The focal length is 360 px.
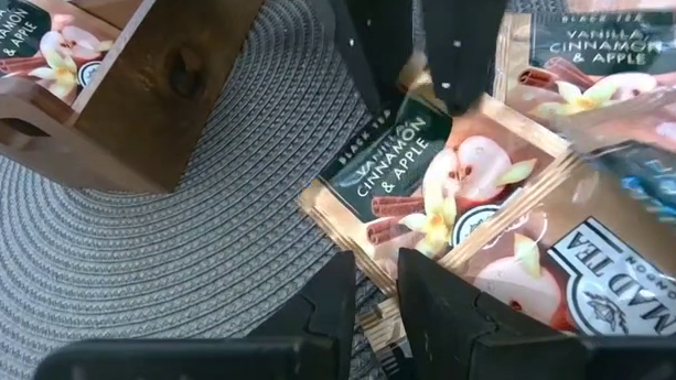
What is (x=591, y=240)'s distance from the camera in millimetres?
77

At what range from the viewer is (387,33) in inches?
4.18

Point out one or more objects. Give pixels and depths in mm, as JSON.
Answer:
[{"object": "beige sachet", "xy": [448, 183], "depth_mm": 93}, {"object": "round grey mat", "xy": [184, 248], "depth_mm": 117}]

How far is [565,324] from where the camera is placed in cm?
7.2

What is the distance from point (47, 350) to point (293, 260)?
0.10 metres

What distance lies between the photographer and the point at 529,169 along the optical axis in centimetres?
8.5

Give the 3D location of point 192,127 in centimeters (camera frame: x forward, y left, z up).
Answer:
(14.5, 5.9, 2.5)

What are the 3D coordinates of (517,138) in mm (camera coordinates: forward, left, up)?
(89, -45, 13)

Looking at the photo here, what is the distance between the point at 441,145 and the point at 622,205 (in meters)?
0.04

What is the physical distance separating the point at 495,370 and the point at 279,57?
13.3 cm

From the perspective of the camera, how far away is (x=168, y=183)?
0.429ft

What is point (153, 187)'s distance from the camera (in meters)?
0.13

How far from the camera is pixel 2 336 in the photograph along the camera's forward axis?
0.14 metres

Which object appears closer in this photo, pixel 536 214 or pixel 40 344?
pixel 536 214

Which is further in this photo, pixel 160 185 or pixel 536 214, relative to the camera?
pixel 160 185

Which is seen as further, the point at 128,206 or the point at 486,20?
the point at 128,206

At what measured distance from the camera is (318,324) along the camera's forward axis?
6.2 centimetres
